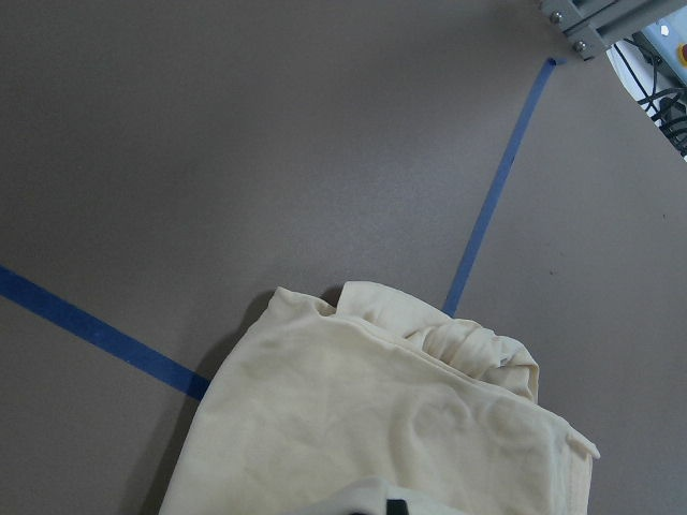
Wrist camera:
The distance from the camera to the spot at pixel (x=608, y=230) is 41 cm.
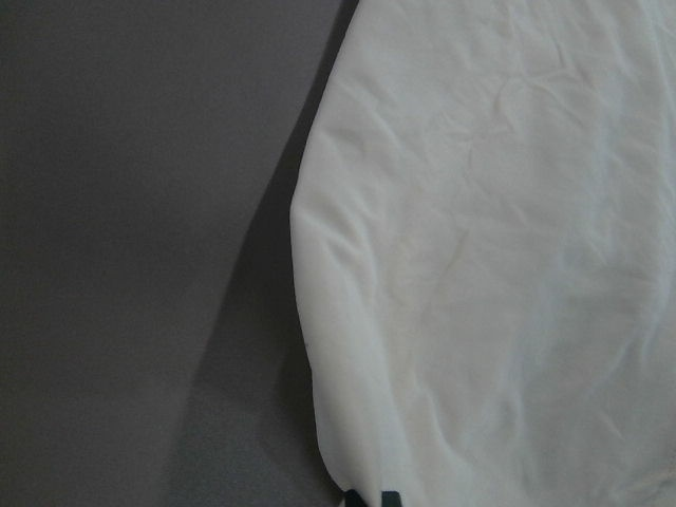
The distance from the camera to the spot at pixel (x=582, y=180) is 25 cm.
